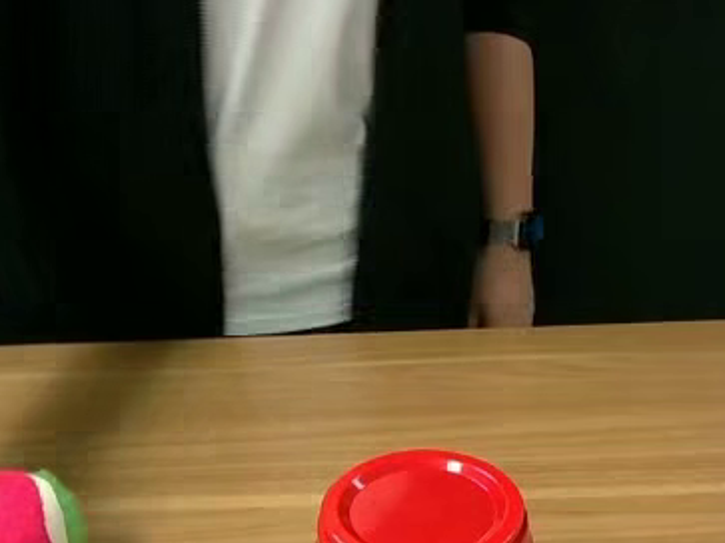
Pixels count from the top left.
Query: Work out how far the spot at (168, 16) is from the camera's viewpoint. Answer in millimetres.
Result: About 591 mm
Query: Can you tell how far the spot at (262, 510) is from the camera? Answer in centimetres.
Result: About 42.0 cm
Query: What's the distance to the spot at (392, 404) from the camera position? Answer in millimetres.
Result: About 525 mm
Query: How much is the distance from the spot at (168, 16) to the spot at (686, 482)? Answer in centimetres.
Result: About 47.6 cm
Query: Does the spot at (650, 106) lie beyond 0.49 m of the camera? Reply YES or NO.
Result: YES
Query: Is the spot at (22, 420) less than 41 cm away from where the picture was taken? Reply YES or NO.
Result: NO
